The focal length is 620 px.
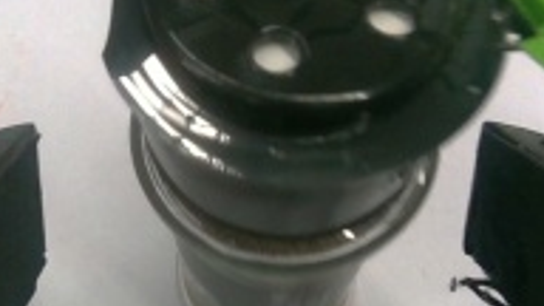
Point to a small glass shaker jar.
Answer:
(301,26)

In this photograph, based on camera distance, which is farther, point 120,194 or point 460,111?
point 120,194

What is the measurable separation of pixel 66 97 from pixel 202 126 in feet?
0.416

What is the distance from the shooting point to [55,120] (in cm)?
17.1

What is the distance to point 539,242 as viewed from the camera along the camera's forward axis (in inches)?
3.35

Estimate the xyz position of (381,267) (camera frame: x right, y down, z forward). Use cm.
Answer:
(2.6, 2.8, 15.8)

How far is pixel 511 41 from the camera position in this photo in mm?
65

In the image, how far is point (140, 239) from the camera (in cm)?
15.7

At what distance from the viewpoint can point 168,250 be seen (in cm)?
15.6

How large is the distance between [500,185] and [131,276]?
0.094 metres

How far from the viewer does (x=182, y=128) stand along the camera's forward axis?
0.061 metres

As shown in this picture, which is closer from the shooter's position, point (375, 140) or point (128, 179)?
point (375, 140)

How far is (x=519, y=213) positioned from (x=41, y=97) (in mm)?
135

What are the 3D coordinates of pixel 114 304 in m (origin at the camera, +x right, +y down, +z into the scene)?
(-0.039, 0.037, 0.149)

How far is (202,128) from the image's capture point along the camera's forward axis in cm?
6.1

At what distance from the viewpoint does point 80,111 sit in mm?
173
